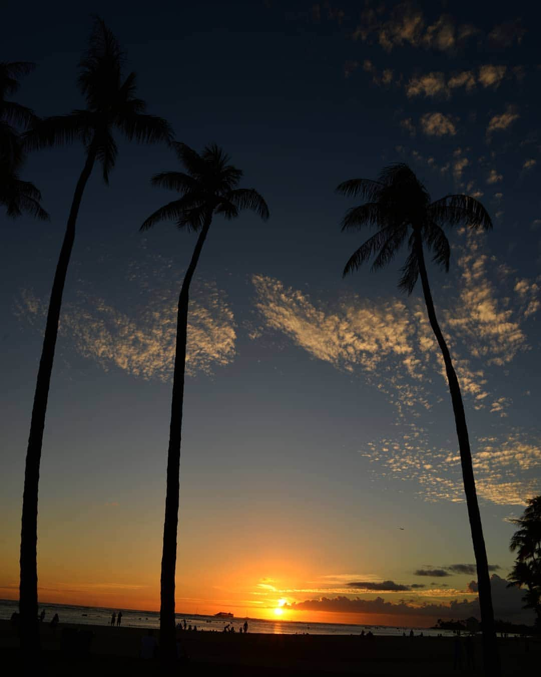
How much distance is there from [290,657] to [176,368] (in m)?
26.1

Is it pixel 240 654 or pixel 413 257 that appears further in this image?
pixel 240 654

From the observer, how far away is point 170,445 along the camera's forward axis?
18953 millimetres

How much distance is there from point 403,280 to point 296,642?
139ft

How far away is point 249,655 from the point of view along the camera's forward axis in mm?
35344

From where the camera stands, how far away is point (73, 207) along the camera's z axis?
65.3 feet

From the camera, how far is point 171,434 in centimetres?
1927

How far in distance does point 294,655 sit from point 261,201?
31914 mm

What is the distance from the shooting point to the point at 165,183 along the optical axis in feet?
78.4

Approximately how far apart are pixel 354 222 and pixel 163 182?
29.4ft

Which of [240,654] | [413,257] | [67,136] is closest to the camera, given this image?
[67,136]

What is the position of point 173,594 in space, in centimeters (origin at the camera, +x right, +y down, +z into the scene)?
(-322, 849, 1764)

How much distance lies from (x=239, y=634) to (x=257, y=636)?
18.0 feet

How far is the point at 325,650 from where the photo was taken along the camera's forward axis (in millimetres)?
45875

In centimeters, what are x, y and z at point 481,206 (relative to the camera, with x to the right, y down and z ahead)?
(921, -576, 2317)

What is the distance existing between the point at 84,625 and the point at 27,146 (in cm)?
7669

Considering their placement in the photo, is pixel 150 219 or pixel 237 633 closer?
pixel 150 219

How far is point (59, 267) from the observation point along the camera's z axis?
61.5 feet

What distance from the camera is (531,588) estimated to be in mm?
54344

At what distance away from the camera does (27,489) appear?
606 inches

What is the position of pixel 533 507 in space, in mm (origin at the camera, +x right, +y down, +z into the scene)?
(26802, 17195, 54188)

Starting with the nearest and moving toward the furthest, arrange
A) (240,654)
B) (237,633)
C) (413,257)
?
(413,257) < (240,654) < (237,633)
